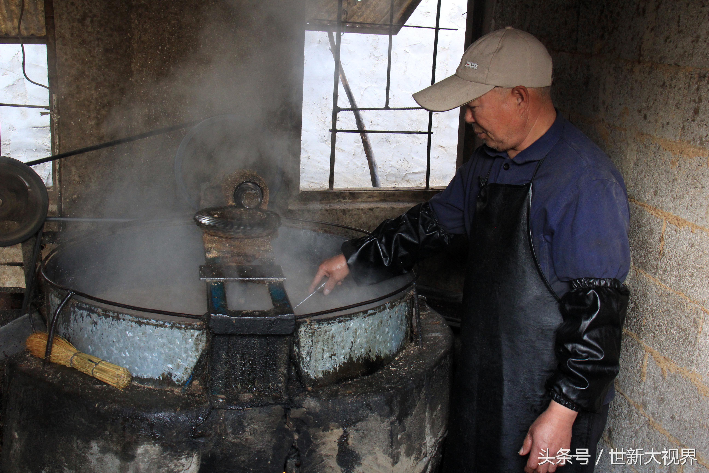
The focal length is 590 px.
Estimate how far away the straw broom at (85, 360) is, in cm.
207.2
